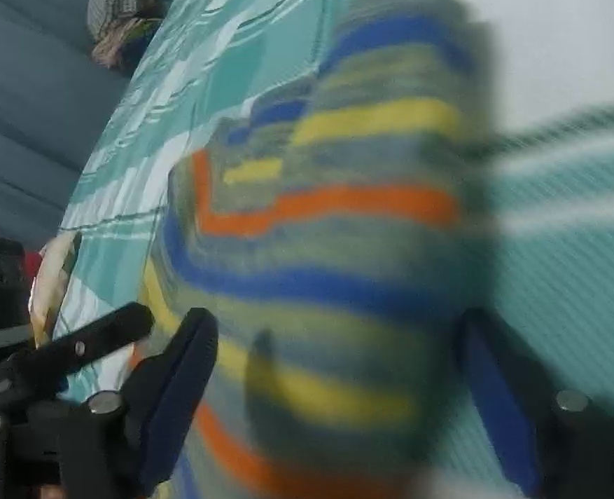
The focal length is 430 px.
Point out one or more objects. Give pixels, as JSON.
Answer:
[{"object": "garment", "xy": [362, 227]}]

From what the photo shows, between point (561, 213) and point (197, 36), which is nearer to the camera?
point (561, 213)

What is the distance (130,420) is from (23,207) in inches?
79.99

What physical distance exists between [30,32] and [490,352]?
2294 mm

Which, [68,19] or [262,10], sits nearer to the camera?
[262,10]

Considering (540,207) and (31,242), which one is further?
(31,242)

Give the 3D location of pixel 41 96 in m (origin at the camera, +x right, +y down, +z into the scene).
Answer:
(-1.262, -0.676, 1.655)

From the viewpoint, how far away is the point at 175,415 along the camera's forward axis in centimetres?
8.3

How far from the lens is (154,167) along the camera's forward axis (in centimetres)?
37.7

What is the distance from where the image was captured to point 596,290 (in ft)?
0.217

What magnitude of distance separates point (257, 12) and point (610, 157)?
0.313 metres

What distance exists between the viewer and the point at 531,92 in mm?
86

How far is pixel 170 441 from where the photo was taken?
3.09 inches

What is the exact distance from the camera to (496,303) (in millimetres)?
83

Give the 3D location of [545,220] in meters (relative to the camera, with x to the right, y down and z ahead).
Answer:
(0.048, -0.005, 0.078)

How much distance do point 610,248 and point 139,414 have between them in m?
0.092

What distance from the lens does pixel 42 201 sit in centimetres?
171.1

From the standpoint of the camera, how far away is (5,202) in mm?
1593
